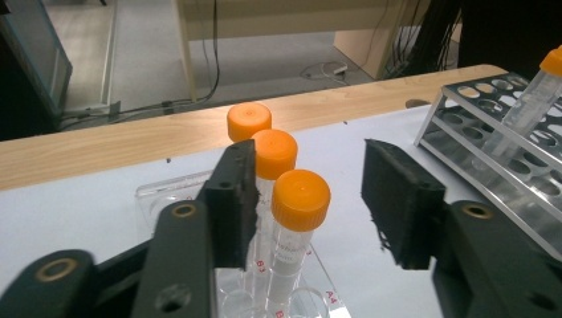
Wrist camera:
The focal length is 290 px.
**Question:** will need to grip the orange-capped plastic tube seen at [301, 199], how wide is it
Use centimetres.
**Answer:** The breadth of the orange-capped plastic tube seen at [301, 199] is about 2.0 cm.

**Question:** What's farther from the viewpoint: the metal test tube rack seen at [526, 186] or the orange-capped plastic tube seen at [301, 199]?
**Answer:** Of the two, the metal test tube rack seen at [526, 186] and the orange-capped plastic tube seen at [301, 199], the farther is the metal test tube rack.

